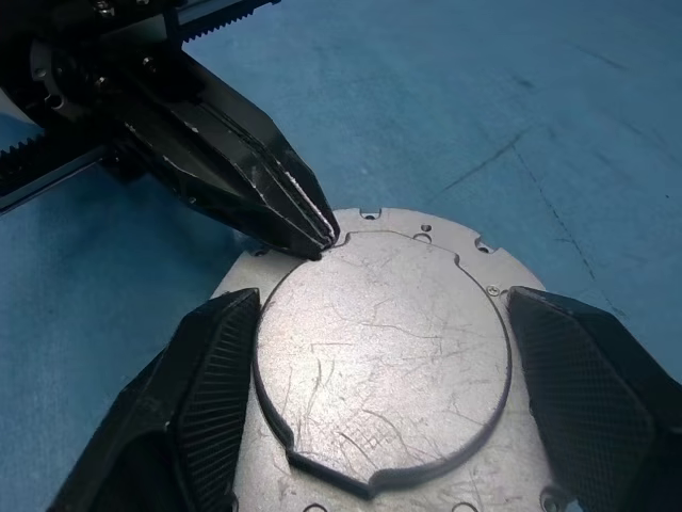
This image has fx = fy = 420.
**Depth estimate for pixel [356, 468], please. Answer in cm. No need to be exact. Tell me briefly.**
Pixel [356, 468] sits about 7 centimeters away.

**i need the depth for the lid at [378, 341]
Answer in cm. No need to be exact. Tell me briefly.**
Looks like 9 centimeters.

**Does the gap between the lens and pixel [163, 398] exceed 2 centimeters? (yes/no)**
Yes.

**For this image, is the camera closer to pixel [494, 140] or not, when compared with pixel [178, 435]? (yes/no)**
No.

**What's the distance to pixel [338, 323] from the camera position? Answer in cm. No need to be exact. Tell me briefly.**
Roughly 9 centimeters from the viewpoint.

